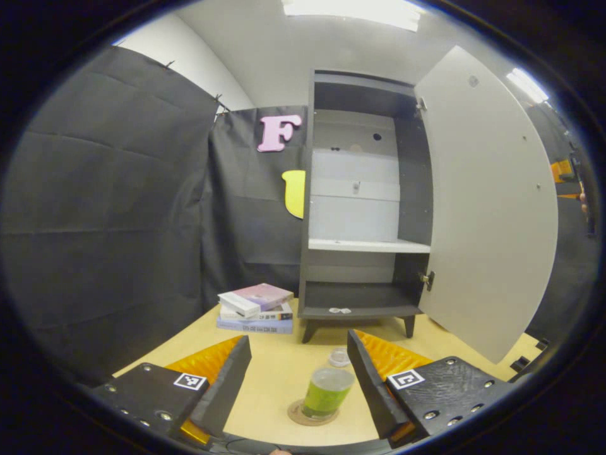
**Question:** Camera distance of the dark cabinet seen at (364, 208)? Answer in inches.
**Answer:** about 32 in

**Question:** Could you estimate how far point (228, 273) is from the camera? Answer in inches.
**Answer:** about 44 in

**Question:** In this image, is point (442, 247) over 9 in away from the camera?
**Answer:** yes

**Question:** is the camera less than 73 in away from point (392, 239)
**Answer:** yes

**Question:** how far away is point (228, 156) from the camera in this shot
Answer in inches.
**Answer:** about 46 in

**Question:** Guess how far point (162, 352) is from the lens. Answer in inches.
**Answer:** about 14 in

**Question:** Now find how far point (392, 239) is from the dark cabinet seen at (364, 208). Answer in inches.
**Answer:** about 8 in

